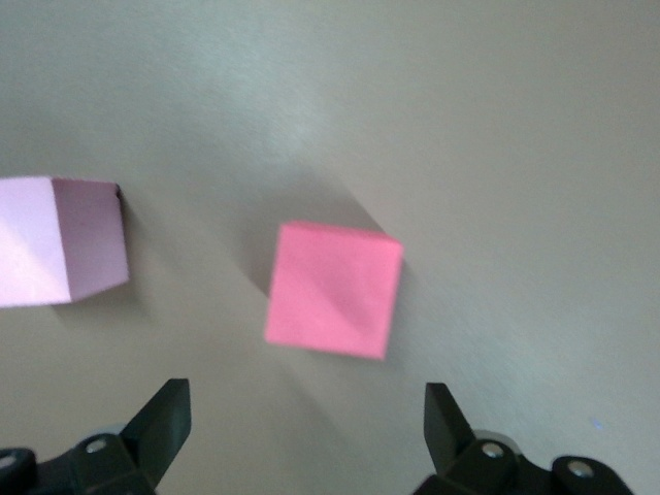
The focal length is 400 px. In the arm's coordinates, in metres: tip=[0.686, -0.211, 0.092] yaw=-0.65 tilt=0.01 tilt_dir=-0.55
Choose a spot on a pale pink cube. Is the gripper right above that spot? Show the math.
Pale pink cube: at (52, 240)
Going straight down, the gripper lands at: (316, 334)
Offset right in the image ≈ -0.128 m
Offset up in the image ≈ 0.067 m
Image right, in the arm's axes = (cos(yaw), sin(yaw)) = (cos(-0.65), sin(-0.65)) = (0.796, -0.605)
Image up, in the arm's axes = (-sin(yaw), cos(yaw)) = (0.605, 0.796)
Move = offset right × image right + offset up × image up = -0.128 × (0.796, -0.605) + 0.067 × (0.605, 0.796) = (-0.061, 0.131) m
Target = tip + move = (0.686, -0.211) + (-0.061, 0.131) = (0.625, -0.080) m
Distance to move = √((-0.061)² + 0.131²) = 0.145 m
Lined up (within 0.02 m)? 0.145 ≥ 0.02, so no
